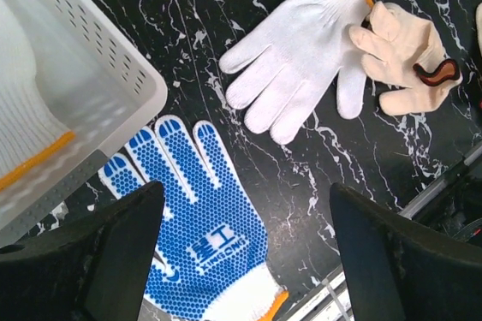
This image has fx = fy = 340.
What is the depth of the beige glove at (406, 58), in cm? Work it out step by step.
Actual size ≈ 15.3 cm
Edges: (380, 2), (431, 110)
Size in pixels = √((431 - 380)² + (110 - 2)²) = 119 px
Depth = focal length × actual size / size in pixels = 340 × 15.3 / 119 = 43.7 cm
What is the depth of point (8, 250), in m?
0.074
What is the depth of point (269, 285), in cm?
33.2
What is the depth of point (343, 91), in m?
0.383
